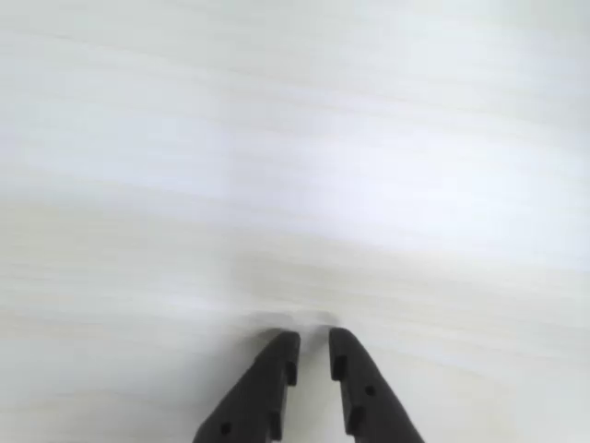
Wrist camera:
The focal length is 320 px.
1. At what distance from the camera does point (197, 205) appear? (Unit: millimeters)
That's 119 millimeters.
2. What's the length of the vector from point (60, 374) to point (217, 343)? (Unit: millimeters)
My estimate is 58 millimeters.
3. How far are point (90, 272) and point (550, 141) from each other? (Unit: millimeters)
That's roughly 182 millimeters.
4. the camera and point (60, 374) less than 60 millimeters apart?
nope
